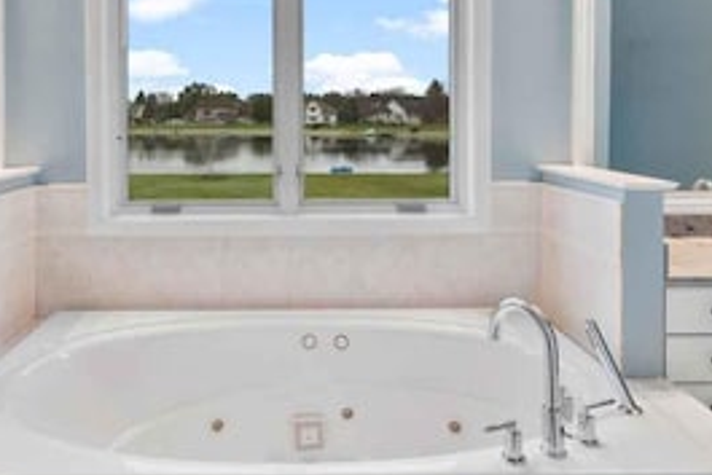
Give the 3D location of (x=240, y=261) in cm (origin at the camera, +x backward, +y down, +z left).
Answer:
(-298, 8, 40)

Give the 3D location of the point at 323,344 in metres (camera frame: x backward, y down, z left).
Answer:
(-2.74, 0.32, 0.11)

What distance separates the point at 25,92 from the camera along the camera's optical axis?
289 centimetres

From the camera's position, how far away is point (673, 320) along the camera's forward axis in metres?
2.63

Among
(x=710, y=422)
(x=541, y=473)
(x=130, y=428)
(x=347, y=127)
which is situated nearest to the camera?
(x=541, y=473)

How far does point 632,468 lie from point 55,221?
2.00 metres

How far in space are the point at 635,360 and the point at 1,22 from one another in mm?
2250

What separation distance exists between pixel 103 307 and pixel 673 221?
6.60 feet

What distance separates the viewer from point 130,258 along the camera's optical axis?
9.70 ft

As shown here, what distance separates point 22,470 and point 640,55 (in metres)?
2.45

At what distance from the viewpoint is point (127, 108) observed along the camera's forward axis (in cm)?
300

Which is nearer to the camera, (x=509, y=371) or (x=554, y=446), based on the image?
(x=554, y=446)

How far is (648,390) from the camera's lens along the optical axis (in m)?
2.35

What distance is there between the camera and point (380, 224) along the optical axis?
9.88ft

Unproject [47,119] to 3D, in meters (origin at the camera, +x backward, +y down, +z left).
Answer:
(-2.91, -0.41, 1.07)

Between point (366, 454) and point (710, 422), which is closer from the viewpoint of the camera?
point (710, 422)

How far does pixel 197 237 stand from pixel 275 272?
291 millimetres

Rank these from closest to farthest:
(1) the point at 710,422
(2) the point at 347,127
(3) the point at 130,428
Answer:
1. (1) the point at 710,422
2. (3) the point at 130,428
3. (2) the point at 347,127

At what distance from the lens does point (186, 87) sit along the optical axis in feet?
9.88

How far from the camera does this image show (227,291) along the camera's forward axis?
2993 millimetres

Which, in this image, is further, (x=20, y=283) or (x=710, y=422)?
(x=20, y=283)

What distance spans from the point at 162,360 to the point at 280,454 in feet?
1.47

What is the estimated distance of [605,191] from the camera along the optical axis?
8.29ft
